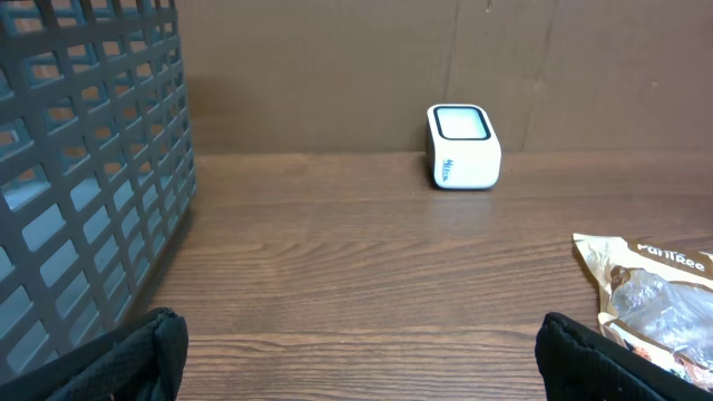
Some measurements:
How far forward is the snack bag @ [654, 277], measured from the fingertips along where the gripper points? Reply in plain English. Only counting the approach direction, the snack bag is forward of the fingertip plane by 16.7 cm.
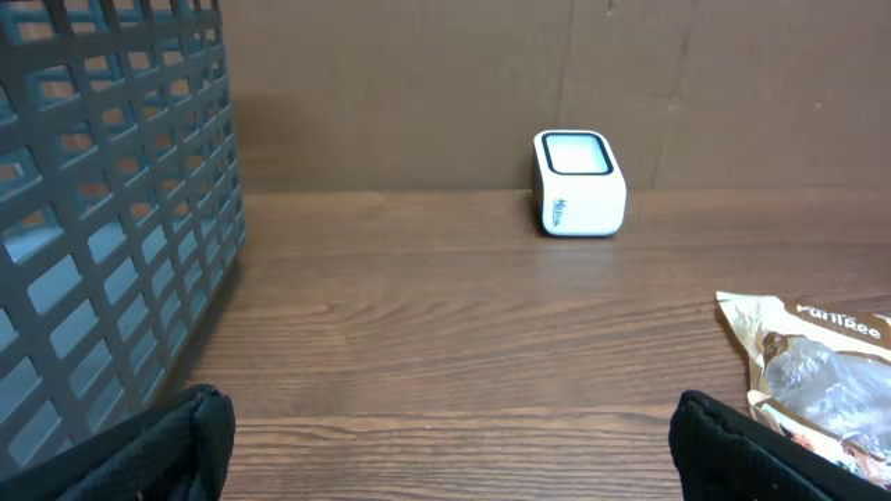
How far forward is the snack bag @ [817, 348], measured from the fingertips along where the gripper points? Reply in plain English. Only counting the approach direction, the snack bag is forward of the fingertip plane by 16.5 cm.
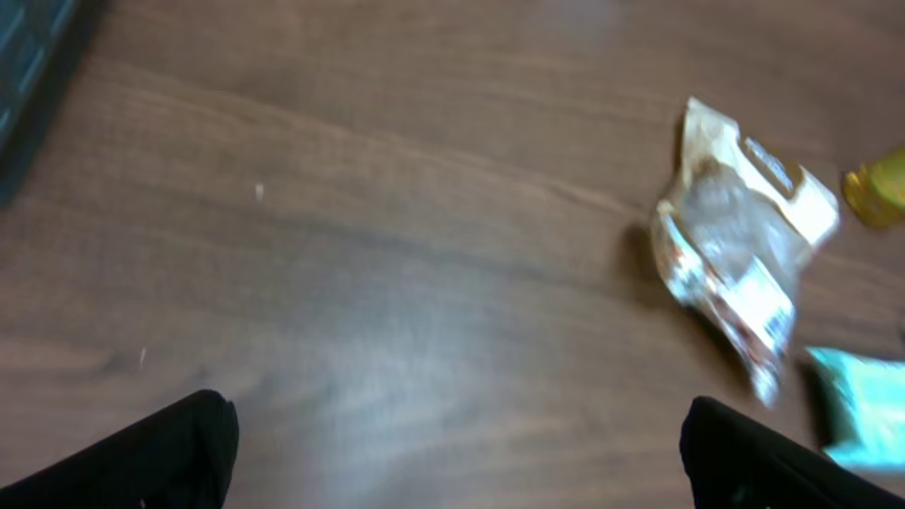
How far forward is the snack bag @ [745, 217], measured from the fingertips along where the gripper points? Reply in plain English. Only counting the approach direction, the snack bag @ [745, 217] is forward of the fingertip plane by 23.0 cm.
